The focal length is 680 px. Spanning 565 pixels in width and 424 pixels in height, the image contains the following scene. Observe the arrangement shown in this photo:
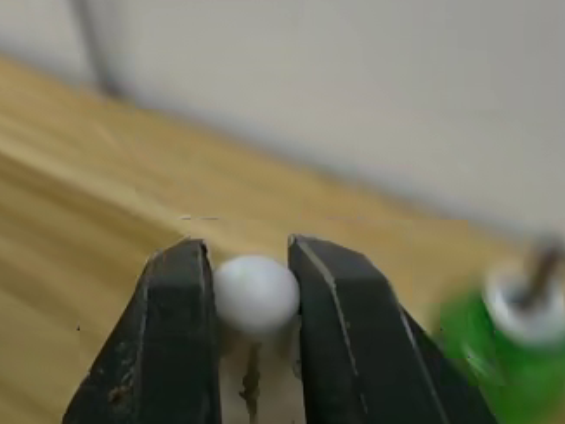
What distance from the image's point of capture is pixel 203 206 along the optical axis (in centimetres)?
27.4

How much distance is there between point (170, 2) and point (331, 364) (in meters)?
0.246

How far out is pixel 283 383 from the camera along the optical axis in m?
0.093

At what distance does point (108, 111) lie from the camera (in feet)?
0.997

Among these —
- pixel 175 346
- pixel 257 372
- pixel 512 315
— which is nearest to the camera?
pixel 175 346

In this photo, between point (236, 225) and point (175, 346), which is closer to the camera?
point (175, 346)

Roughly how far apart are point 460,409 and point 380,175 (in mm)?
238

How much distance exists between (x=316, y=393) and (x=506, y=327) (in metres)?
0.139

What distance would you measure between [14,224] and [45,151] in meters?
0.041

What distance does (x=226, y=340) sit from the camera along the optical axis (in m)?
0.089

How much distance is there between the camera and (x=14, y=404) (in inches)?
8.56

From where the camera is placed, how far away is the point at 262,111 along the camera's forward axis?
0.315 metres

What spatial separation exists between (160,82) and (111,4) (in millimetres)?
45

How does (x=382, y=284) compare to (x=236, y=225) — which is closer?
(x=382, y=284)

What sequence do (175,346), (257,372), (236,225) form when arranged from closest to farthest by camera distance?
1. (175,346)
2. (257,372)
3. (236,225)

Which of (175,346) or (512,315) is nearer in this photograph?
(175,346)

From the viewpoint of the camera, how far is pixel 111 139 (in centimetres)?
29.4

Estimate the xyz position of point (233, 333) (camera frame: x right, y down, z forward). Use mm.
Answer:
(-7, 16, 89)

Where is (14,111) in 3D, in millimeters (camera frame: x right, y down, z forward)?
(-125, -47, 302)

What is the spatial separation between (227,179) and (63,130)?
8.0 centimetres

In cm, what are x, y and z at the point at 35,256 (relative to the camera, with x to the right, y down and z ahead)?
(-9.6, 1.8, 25.4)

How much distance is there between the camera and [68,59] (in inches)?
13.69

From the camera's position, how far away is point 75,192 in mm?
274
